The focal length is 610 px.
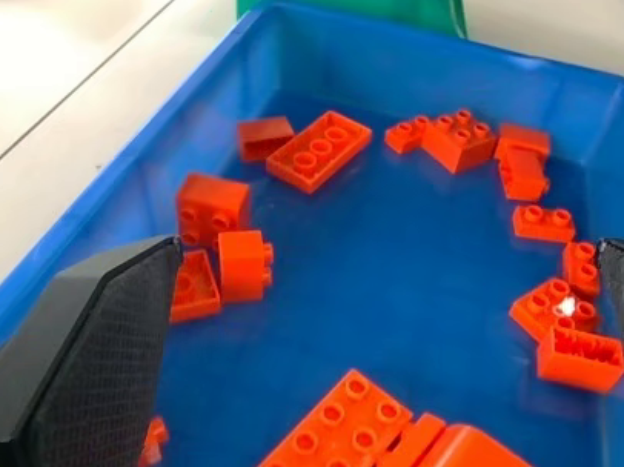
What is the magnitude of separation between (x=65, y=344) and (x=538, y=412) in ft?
0.717

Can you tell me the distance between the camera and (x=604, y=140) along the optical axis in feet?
1.117

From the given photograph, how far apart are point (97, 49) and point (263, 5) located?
5.43 inches

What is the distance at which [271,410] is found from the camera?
23.3 cm

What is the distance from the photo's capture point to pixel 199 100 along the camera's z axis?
0.289 meters

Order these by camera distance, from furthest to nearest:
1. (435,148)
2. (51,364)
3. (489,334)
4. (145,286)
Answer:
(435,148), (489,334), (145,286), (51,364)

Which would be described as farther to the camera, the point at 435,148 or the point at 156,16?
the point at 156,16

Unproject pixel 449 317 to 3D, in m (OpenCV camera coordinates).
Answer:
(0.062, 0.038, 0.271)

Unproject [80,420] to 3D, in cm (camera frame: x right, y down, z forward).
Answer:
(-2.5, 2.0, 6.7)

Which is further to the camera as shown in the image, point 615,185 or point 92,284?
point 615,185

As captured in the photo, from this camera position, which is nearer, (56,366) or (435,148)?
(56,366)

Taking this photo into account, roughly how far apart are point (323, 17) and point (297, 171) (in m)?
0.102

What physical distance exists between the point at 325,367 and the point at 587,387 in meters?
0.107

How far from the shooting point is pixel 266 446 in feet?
0.732

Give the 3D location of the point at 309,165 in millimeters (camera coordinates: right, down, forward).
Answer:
(-1, -35, 315)

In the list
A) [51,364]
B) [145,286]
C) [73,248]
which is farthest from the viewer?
[73,248]

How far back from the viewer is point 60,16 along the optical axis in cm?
44.8

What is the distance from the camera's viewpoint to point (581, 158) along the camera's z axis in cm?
35.6

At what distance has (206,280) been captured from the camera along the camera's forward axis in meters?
0.262

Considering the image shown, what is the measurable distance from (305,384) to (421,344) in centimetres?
5.4

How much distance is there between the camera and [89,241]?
223 mm

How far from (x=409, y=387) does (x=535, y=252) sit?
0.352 feet

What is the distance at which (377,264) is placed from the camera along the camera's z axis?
28.9cm
